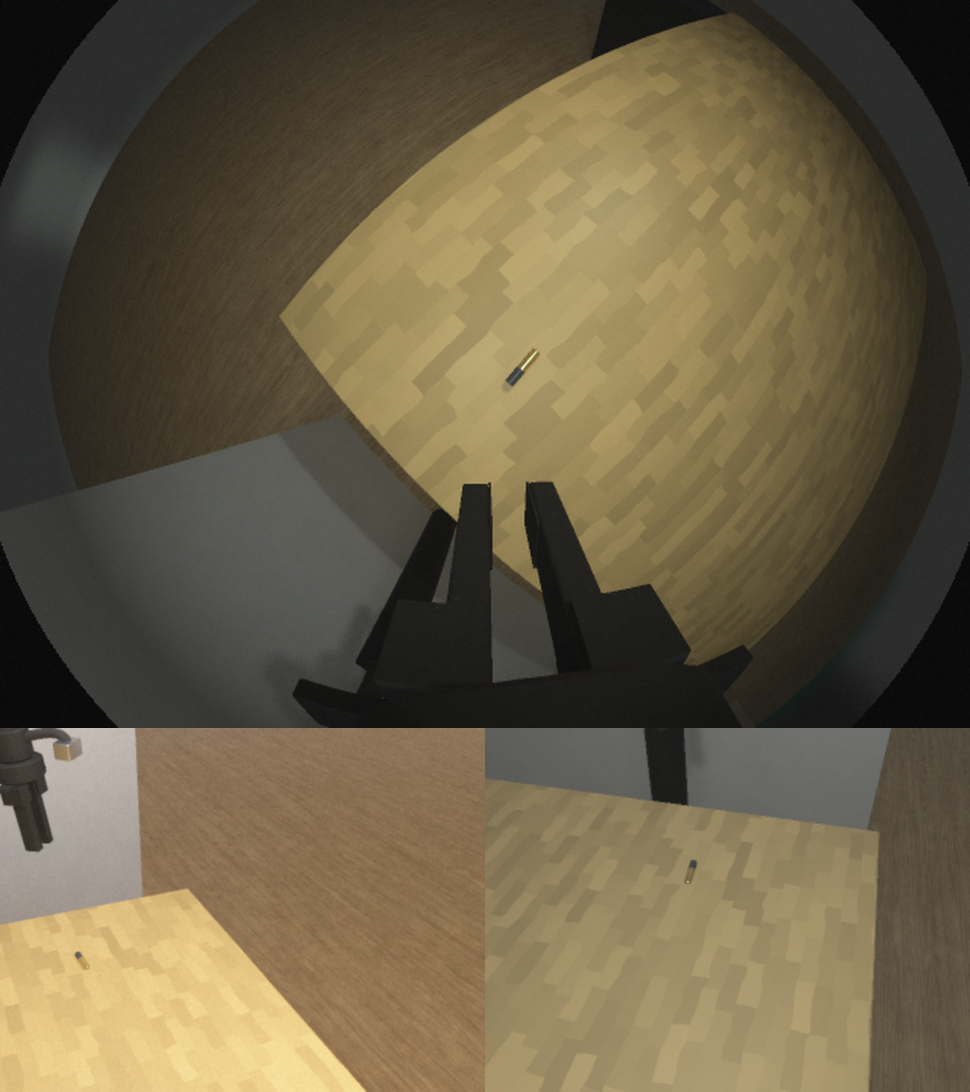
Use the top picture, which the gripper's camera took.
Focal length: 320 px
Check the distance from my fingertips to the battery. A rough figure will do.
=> Approximately 19 centimeters.
